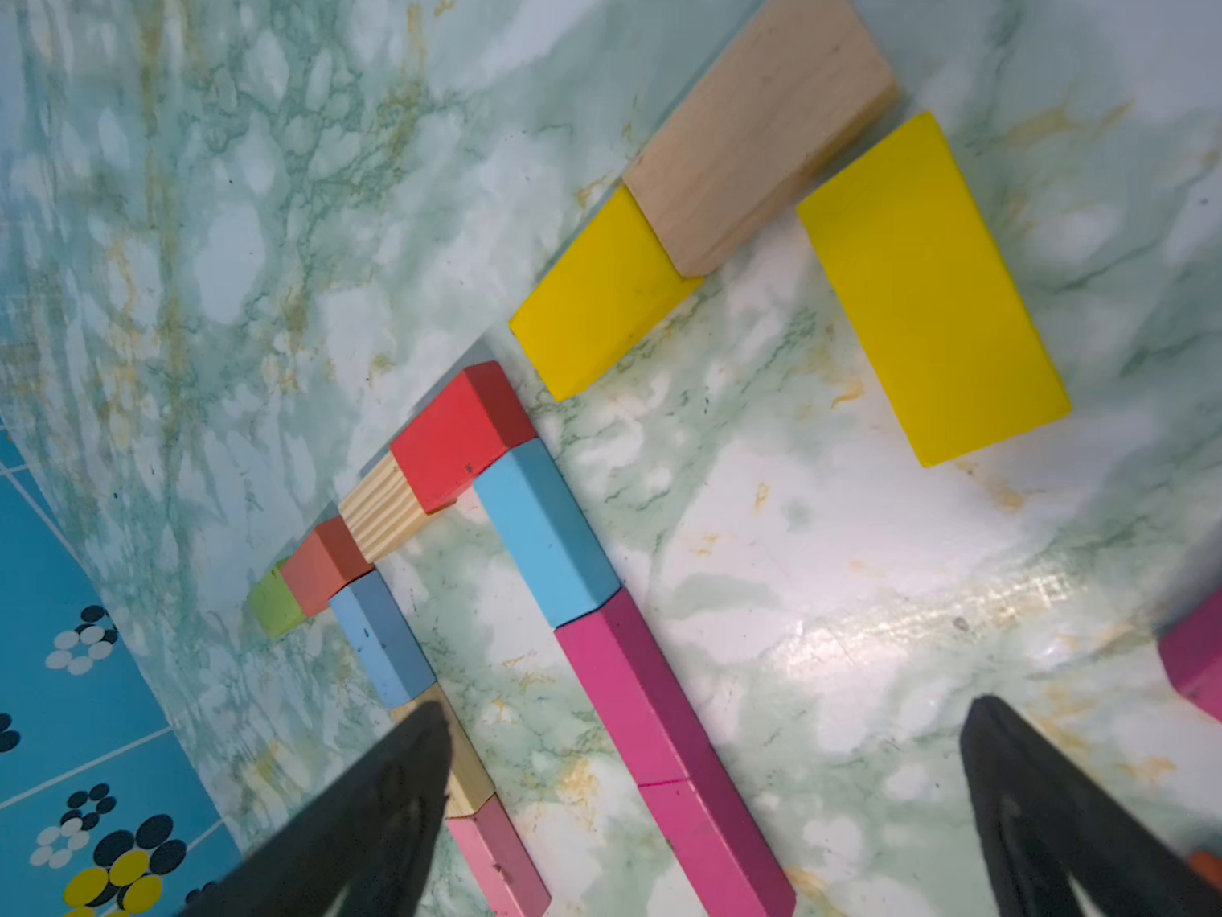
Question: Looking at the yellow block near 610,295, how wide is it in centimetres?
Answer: 3.1

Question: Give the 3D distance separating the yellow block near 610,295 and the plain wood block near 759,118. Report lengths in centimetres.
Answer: 5.5

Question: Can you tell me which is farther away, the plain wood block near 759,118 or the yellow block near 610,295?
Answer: yellow block

